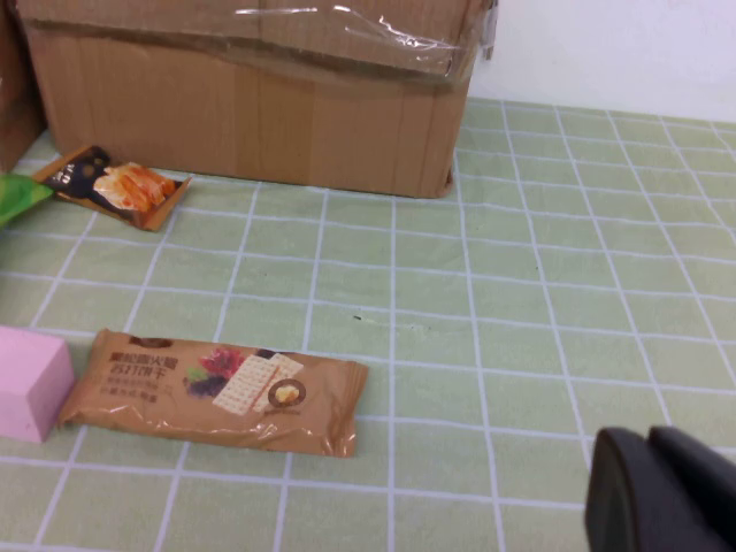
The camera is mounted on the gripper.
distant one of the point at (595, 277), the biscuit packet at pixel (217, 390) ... the point at (595, 277)
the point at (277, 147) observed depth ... 474 mm
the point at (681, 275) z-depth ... 461 mm
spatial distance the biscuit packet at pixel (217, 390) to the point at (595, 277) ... 254 mm
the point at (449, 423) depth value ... 349 mm
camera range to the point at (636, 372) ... 390 mm
